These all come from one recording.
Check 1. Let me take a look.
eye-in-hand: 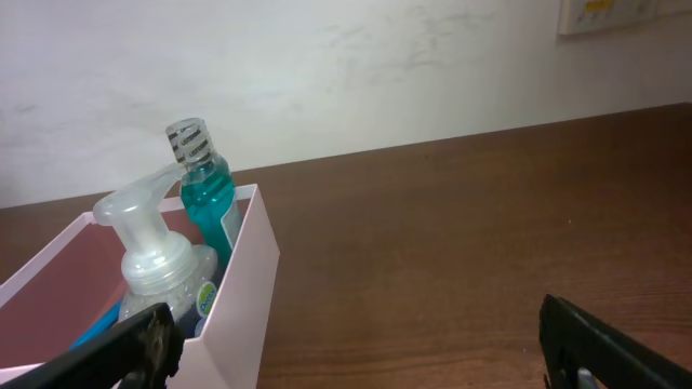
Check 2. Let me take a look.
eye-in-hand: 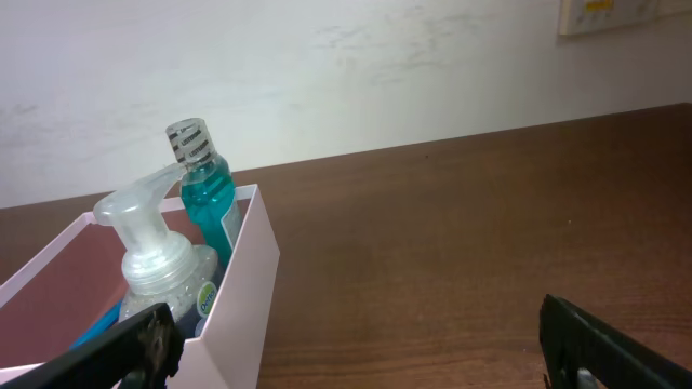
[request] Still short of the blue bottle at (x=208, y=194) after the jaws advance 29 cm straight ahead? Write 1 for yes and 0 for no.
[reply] 0
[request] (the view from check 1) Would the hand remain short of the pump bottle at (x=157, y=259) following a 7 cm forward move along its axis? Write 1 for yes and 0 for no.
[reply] 1
